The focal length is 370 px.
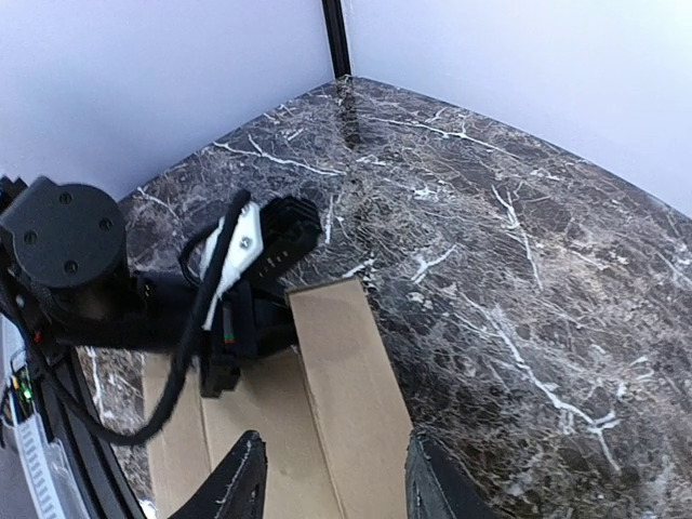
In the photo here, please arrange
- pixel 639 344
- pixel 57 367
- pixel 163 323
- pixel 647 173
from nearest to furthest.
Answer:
1. pixel 163 323
2. pixel 639 344
3. pixel 57 367
4. pixel 647 173

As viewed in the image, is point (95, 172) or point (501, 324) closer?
point (501, 324)

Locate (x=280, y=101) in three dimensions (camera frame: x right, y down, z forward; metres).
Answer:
(-0.121, -0.349, 0.755)

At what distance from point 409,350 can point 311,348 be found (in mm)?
133

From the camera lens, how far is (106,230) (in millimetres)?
152

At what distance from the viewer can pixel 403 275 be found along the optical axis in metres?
0.377

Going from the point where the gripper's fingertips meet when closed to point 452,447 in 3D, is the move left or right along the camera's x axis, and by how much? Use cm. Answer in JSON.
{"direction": "right", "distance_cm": 9.2}

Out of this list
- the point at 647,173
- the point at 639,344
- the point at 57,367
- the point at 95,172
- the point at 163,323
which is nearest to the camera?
the point at 163,323

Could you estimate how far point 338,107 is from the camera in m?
0.649

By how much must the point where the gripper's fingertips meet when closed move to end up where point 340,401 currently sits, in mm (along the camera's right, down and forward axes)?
(2, 27, 104)

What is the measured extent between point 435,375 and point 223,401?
0.592 ft

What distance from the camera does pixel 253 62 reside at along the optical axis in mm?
660

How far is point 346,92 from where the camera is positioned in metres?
0.695

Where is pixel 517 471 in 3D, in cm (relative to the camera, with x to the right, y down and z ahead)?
(14.2, 16.5, 23.4)

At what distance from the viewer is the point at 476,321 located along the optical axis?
0.329 metres

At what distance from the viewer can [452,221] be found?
0.419 m

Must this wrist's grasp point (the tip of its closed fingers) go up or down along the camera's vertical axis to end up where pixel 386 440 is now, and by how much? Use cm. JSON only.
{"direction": "down", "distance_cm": 4.5}

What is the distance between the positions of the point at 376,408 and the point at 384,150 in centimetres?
42.1

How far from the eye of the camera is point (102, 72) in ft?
1.547

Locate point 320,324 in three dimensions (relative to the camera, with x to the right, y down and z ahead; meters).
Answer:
(-0.010, 0.040, 0.230)

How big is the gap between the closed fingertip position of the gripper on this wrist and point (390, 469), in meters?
0.101

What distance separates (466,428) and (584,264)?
0.230 meters

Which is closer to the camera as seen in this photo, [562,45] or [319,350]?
[319,350]

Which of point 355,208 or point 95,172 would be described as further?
point 95,172

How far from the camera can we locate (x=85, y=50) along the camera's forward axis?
16.99 inches

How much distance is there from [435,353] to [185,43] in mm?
632

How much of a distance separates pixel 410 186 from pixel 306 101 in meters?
0.353
